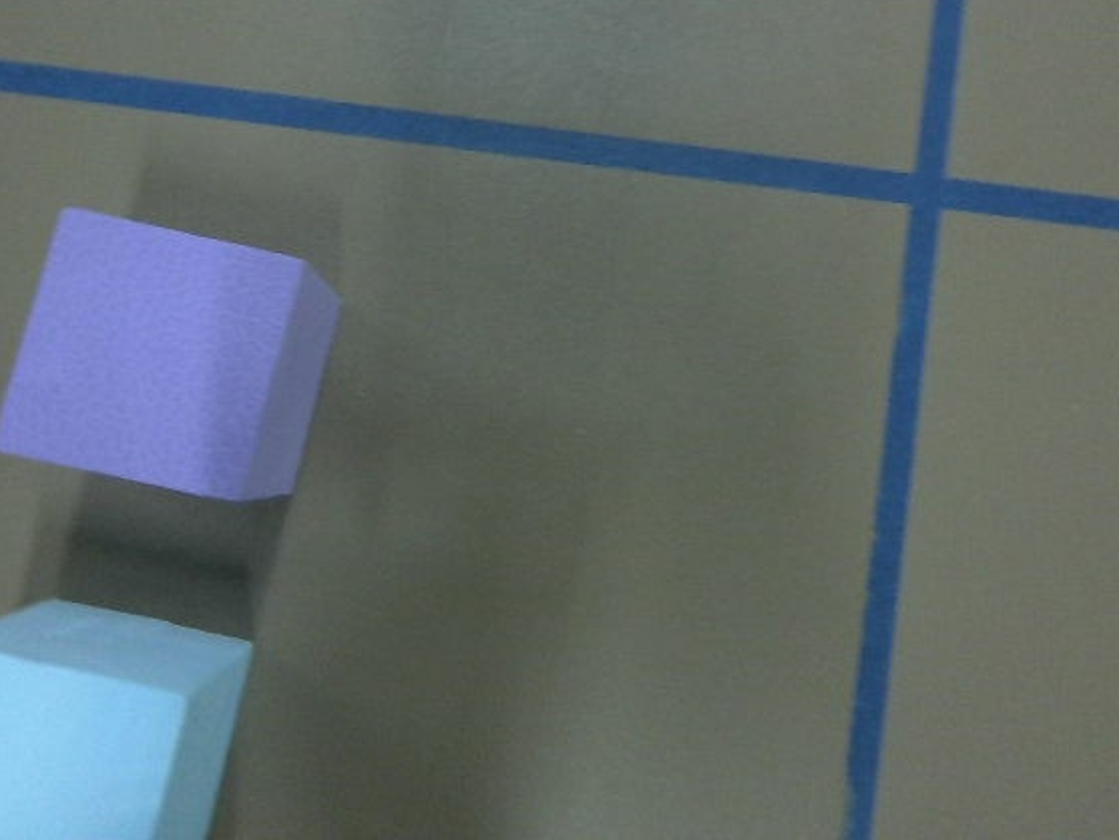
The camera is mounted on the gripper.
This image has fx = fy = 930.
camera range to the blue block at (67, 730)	21.2 centimeters
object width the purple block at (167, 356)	7.4 centimeters
